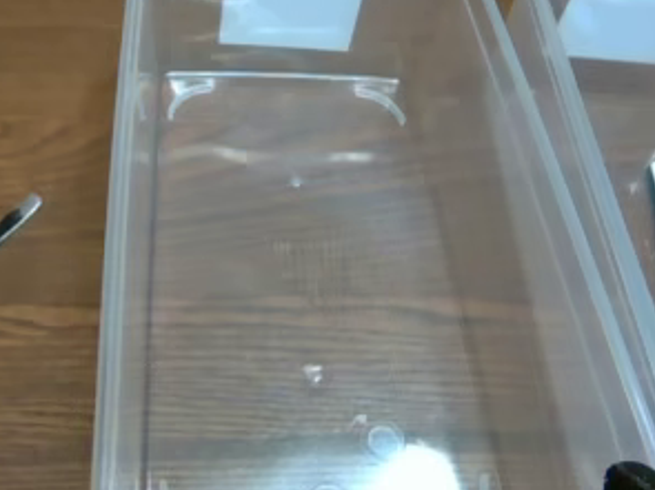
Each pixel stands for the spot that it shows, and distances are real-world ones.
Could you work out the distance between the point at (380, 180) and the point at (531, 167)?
Around 11.4 centimetres.
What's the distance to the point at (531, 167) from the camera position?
Around 32.6 centimetres.
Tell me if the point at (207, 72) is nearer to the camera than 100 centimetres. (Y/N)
Y.
